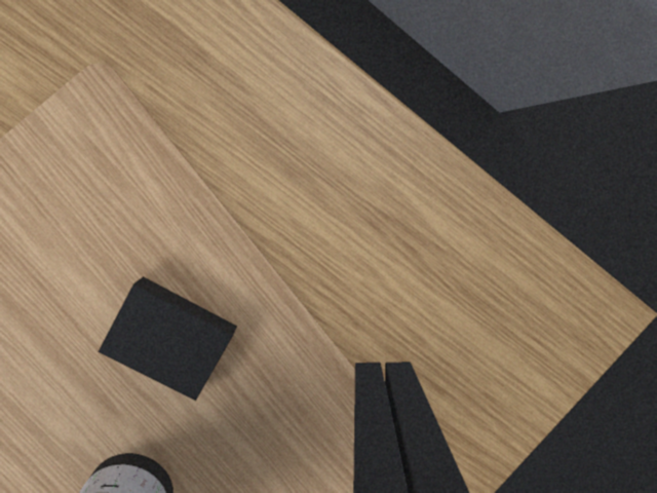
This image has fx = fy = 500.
Estimate depth: the box at (167, 338). Reply in plain English.
From where the picture was taken, the box at (167, 338) is about 13.7 in away.
Could you check which is nearer to the camera, pixel (403, 107) or pixel (627, 416)? Reply in plain English.
Looking at pixel (403, 107) and pixel (627, 416), the camera sits closer to pixel (403, 107).
At what distance from the camera does pixel (526, 155) appear? Reply in plain English.
Along the camera's viewing axis, pixel (526, 155) is 47.3 in out.
Please tell me the depth of pixel (189, 304) as seen from the camera. Reply in plain English.
The photo places pixel (189, 304) at a depth of 14.1 in.
From where this photo was taken, how far away is pixel (319, 26)? Reply in plain English.
Pixel (319, 26) lies at roughly 44.5 in from the camera.
Out of pixel (416, 70) and pixel (35, 348), which one is the farther away? Reply in plain English.
Between pixel (35, 348) and pixel (416, 70), the one that lies farther from the camera is pixel (416, 70).
